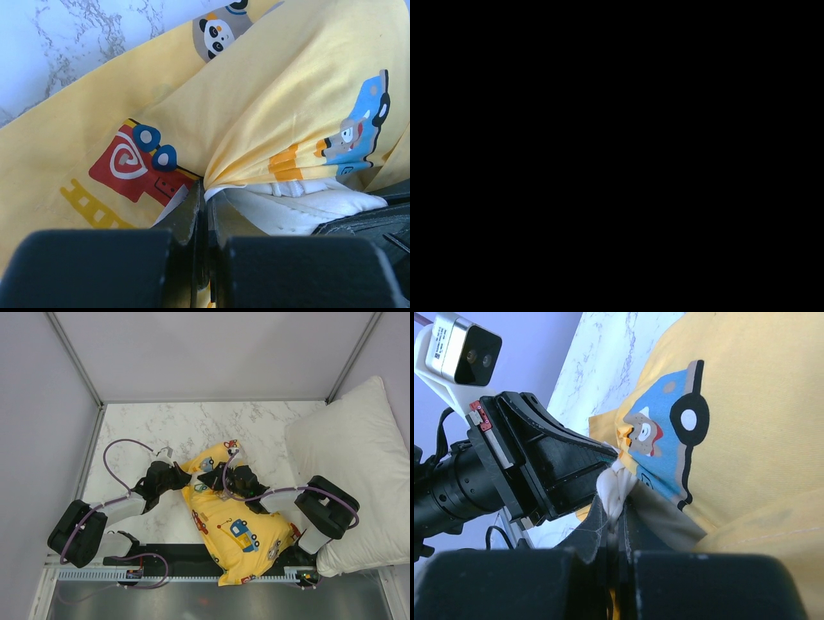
In this image, the depth of the pillowcase at (308, 96) is roughly 11.8 cm.
From the viewpoint of this photo, the spot at (241, 103) is 12.7 cm away.
In this image, the depth of the spot at (257, 100) is roughly 12.0 cm.
The distance from the camera to the spot at (25, 47) comes out to 15.1 cm.
The estimated depth of the spot at (56, 284) from the camera is 3.2 cm.
Between the spot at (21, 276) and the spot at (9, 253), the one closer to the camera is the spot at (21, 276).
In this image, the depth of the spot at (345, 146) is roughly 13.1 cm.
